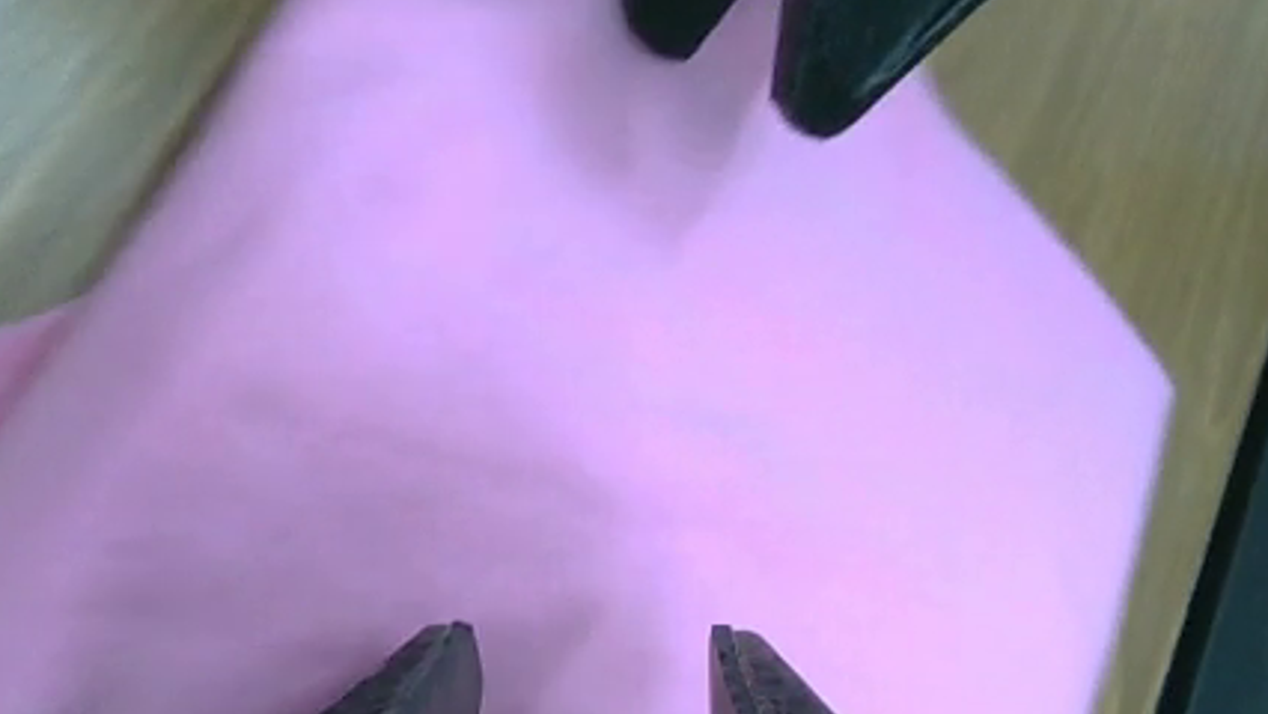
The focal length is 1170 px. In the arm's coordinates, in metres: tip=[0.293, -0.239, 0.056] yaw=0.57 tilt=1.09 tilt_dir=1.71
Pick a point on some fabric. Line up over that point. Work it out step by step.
Fabric: at (498, 328)
Spot straight below the gripper: (485, 641)
Error right in the picture ≈ 0.003 m
Error up in the picture ≈ 0.047 m
Picture right, in the arm's axes = (cos(yaw), sin(yaw)) = (cos(0.57), sin(0.57)) = (0.842, 0.540)
Picture up, in the arm's axes = (-sin(yaw), cos(yaw)) = (-0.540, 0.842)
Move = error right · picture right + error up · picture up = 0.003 · (0.842, 0.540) + 0.047 · (-0.540, 0.842) = (-0.023, 0.041) m
Target = tip + move = (0.293, -0.239) + (-0.023, 0.041) = (0.270, -0.198) m
Length of the move = √((-0.023)² + 0.041²) = 0.047 m
Already lined up (within 0.02 m)? 0.047 ≥ 0.02, so no
